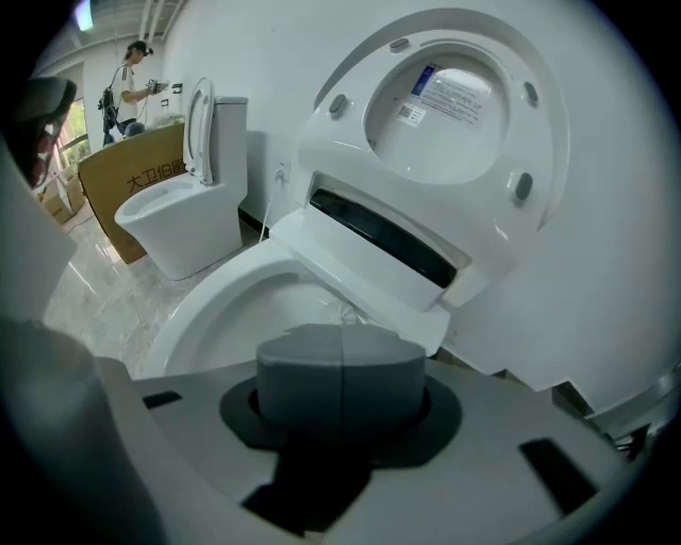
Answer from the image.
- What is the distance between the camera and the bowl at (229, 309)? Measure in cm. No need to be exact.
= 27
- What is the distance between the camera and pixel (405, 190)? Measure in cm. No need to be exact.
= 20
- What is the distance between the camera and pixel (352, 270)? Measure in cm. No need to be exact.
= 29
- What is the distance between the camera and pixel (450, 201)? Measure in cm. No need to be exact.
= 17
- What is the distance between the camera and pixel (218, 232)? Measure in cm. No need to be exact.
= 64
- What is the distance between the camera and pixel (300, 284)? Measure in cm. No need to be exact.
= 40
